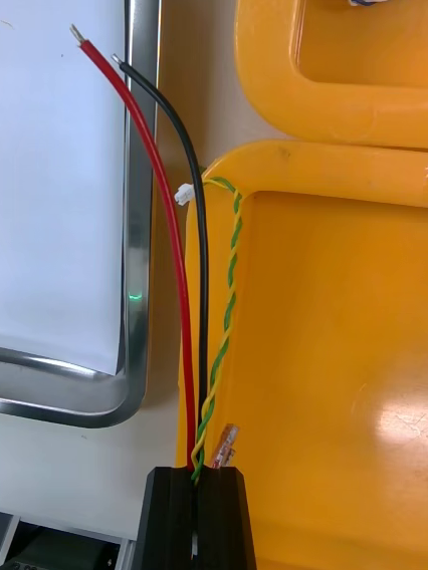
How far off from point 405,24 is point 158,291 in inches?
6.32

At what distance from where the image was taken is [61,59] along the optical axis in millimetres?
173

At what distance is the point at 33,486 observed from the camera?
0.966 ft

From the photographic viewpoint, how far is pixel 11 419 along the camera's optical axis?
270 mm

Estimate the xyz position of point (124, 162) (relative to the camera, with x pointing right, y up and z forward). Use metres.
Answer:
(-0.043, 0.059, 0.188)

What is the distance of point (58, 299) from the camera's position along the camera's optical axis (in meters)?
0.22

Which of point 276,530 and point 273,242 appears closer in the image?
point 273,242

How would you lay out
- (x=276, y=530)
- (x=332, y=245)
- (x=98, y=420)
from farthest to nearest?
(x=276, y=530), (x=98, y=420), (x=332, y=245)

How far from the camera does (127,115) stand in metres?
0.17

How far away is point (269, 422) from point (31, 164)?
0.20 m

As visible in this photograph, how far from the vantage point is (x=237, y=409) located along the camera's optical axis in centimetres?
23.8

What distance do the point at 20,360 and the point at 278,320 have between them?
0.16 m

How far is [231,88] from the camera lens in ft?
0.57

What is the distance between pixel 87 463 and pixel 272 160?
0.25 metres

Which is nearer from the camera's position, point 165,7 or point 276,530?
point 165,7

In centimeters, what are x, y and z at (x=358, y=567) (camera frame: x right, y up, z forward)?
(10.0, -19.6, 27.6)

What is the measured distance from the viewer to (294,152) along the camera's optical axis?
0.12 meters

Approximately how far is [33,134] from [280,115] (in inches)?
5.21

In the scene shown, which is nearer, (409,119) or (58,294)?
(409,119)

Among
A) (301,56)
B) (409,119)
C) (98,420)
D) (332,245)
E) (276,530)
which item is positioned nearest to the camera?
(409,119)

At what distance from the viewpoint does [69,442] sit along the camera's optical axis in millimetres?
271

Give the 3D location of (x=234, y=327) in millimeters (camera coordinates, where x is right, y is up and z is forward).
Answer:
(11, -23, 214)

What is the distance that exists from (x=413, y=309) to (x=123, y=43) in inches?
7.21
